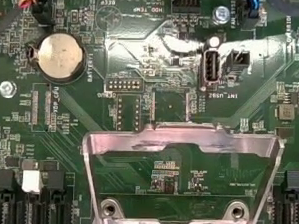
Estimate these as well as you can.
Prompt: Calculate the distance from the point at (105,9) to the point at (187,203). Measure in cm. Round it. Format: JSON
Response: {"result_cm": 9}

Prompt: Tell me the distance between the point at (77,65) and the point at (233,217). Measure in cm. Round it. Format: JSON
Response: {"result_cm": 9}

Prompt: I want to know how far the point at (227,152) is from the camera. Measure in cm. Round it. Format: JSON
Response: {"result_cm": 17}

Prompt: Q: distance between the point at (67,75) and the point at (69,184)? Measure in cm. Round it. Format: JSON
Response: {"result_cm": 5}

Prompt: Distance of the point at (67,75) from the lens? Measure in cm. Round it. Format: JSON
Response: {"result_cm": 17}

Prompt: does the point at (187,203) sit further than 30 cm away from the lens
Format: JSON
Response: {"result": false}

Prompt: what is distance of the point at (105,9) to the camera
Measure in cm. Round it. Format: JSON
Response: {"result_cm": 18}

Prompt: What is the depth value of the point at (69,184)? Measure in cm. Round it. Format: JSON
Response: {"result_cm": 17}

